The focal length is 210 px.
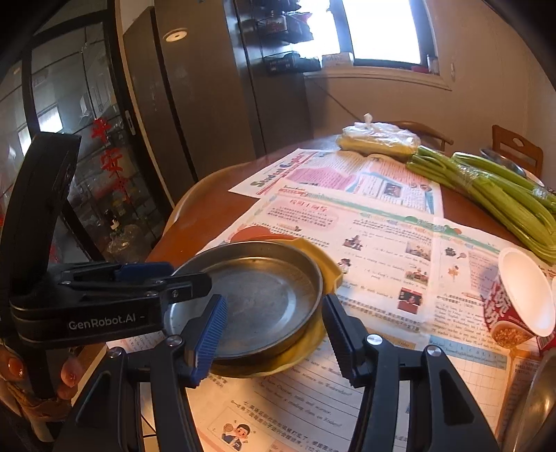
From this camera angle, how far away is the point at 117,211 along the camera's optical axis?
4.068 ft

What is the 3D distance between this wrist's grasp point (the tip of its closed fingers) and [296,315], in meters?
0.026

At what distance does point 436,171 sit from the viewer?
327mm

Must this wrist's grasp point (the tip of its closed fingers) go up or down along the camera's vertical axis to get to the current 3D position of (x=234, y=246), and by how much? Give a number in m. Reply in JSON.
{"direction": "up", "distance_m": 0.033}

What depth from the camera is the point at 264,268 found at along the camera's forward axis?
0.634 ft

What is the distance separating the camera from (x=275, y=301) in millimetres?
162

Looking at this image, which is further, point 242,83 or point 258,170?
point 242,83

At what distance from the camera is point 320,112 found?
3.815 feet

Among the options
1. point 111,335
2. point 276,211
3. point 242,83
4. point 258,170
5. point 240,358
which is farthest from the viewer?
point 242,83

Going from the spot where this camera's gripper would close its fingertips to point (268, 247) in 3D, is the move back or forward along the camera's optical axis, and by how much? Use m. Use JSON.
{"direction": "forward", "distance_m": 0.069}

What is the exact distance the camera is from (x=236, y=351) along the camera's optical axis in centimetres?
12.8

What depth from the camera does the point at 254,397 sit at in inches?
5.25

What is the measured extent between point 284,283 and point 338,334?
92mm

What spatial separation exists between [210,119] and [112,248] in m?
0.989

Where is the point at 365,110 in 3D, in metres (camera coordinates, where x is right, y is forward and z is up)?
(0.539, 1.024, 0.805)

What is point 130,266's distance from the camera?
0.153 m

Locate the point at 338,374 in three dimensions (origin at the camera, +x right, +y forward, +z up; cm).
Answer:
(4.8, 13.8, -10.2)

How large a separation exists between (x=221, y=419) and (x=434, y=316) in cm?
20.3

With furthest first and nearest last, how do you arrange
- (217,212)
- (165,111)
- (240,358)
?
(165,111) → (217,212) → (240,358)

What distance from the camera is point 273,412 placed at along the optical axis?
0.122 meters

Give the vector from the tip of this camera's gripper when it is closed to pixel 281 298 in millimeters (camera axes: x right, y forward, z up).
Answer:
(3, 35, -6)

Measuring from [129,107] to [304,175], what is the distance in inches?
58.09

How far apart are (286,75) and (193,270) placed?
1.131 meters

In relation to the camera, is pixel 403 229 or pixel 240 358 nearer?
pixel 240 358

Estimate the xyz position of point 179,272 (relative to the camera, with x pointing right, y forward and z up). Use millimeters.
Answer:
(-92, 189, -27)

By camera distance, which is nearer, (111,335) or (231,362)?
(111,335)

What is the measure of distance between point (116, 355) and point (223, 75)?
3.086ft
